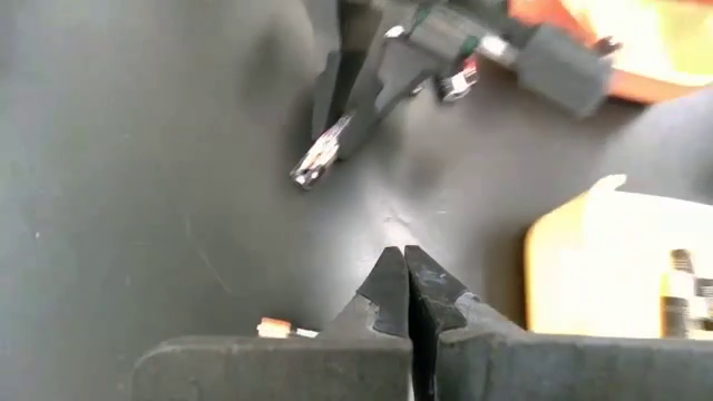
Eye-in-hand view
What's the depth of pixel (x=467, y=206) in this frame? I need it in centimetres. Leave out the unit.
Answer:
21.2
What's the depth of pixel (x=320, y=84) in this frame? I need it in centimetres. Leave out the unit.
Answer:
18.9
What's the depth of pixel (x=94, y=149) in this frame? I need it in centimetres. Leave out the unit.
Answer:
17.8
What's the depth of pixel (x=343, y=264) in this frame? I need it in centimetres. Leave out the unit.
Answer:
19.0
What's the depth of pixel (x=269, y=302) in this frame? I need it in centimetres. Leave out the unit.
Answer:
17.9
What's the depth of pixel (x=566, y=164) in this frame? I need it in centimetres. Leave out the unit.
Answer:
23.3
